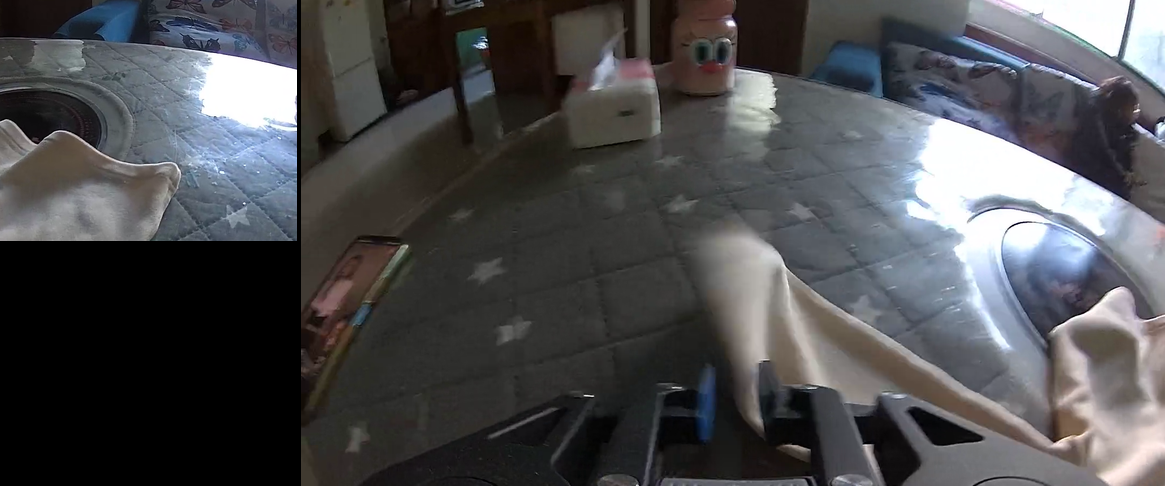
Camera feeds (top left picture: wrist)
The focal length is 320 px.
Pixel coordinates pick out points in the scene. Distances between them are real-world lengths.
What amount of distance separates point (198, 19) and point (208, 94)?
1.369m

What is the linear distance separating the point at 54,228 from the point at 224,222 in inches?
4.72

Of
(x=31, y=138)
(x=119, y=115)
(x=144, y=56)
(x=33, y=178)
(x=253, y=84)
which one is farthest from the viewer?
(x=144, y=56)

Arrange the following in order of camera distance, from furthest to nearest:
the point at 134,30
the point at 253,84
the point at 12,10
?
the point at 12,10, the point at 134,30, the point at 253,84

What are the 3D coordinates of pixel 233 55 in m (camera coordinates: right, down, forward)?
(0.420, -0.333, 1.506)

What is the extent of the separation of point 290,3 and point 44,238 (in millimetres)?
1753

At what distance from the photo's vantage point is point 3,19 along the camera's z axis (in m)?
2.232

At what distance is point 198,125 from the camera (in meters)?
0.328

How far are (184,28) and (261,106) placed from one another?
4.206 ft

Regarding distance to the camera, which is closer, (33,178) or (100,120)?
(33,178)

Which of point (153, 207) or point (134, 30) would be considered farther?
point (134, 30)

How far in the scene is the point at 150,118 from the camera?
33.7 cm

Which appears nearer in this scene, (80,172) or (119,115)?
(80,172)

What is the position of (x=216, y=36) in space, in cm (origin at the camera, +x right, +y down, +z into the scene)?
(34.3, -43.9, 155.2)

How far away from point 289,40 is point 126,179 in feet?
5.343

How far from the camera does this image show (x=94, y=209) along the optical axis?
21.3 cm

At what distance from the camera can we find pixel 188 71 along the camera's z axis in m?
0.463

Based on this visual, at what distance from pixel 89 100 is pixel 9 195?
17.9 cm

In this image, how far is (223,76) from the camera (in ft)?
1.479

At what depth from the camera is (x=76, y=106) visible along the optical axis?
359mm

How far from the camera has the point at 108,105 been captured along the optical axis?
0.360m

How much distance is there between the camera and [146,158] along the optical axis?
276 millimetres

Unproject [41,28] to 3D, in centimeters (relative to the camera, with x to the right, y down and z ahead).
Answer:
(-81.1, -73.7, 226.8)
